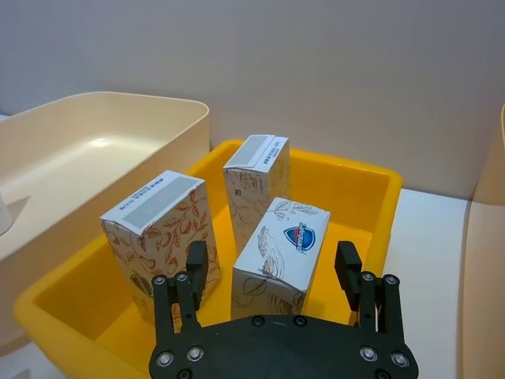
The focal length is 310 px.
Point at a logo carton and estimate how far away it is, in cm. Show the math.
Pixel: (280, 247)
Endpoints: (240, 252), (313, 273)
Span in the image = √((313 - 240)² + (273 - 252)²) = 76 px
Real span ≈ 3.5 cm
Distance = focal length × real span / span in the image = 310 × 3.5 / 76 = 14.3 cm
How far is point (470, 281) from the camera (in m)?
0.232
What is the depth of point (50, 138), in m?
0.447
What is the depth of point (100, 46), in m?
0.454
